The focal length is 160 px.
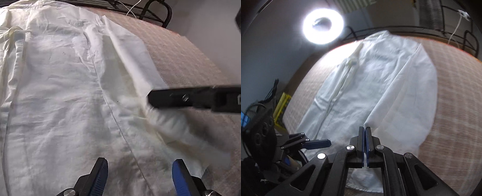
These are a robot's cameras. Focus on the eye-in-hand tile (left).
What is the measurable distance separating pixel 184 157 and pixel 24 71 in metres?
0.260

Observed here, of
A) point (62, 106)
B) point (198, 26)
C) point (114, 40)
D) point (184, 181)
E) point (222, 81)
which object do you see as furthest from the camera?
point (198, 26)

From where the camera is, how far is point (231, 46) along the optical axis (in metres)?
0.948

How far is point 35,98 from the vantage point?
0.606 ft

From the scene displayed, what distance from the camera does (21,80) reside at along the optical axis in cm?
19.2

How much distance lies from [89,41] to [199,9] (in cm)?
133.1

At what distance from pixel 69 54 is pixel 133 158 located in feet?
0.659

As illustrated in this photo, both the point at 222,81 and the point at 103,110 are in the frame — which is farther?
the point at 222,81

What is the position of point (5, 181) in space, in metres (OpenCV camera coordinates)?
(-0.111, 0.070, 0.107)

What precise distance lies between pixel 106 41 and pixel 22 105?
0.205 metres

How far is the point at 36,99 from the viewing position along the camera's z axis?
184 millimetres

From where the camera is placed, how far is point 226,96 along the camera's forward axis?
79mm

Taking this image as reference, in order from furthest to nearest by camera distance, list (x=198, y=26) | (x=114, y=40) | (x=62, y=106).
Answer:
(x=198, y=26), (x=114, y=40), (x=62, y=106)

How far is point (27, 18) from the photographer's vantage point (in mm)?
300

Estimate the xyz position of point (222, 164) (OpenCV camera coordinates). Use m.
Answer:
(0.173, 0.108, 0.218)

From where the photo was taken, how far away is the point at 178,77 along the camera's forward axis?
1.160 ft

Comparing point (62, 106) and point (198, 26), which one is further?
point (198, 26)

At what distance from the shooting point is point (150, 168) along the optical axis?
0.561 feet

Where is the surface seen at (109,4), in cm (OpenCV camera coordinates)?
(-8.8, -64.9, 97.8)

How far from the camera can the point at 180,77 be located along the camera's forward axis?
0.356 m

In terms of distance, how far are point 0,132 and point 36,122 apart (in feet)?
0.144

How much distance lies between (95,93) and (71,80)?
0.136ft

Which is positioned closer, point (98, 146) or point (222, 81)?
point (98, 146)
